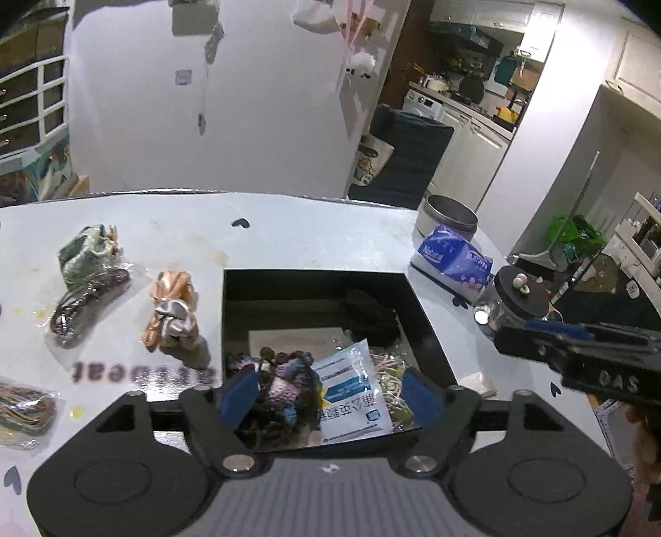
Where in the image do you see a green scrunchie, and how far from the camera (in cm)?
(89,252), 28.3 cm

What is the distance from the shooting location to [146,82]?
700 millimetres

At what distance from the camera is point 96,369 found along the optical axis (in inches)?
9.66

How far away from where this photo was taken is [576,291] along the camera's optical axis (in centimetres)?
122.8

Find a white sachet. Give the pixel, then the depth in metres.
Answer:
(355, 393), 0.264 metres

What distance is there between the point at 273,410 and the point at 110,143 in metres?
1.180

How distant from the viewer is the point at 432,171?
4.219 ft

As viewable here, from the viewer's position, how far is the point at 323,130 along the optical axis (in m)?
1.006

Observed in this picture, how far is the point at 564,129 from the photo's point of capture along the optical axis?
1.073 m

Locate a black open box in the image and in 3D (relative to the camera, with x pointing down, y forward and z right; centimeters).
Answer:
(417, 306), at (0.5, 31.8, 9.3)

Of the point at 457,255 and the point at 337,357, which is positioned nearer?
the point at 337,357

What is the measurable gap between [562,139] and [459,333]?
154.7cm

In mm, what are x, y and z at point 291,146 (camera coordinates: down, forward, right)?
(-575, 1028, -140)

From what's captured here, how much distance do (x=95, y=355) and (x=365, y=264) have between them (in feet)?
1.243

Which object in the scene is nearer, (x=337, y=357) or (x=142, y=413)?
(x=142, y=413)

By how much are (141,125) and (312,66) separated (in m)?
0.632

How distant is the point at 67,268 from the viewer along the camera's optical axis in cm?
27.3

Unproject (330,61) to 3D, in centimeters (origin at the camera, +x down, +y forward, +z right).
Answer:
(-80.5, 80.0, 0.2)

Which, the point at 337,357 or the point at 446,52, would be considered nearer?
the point at 337,357

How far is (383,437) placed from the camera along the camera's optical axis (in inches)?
8.27
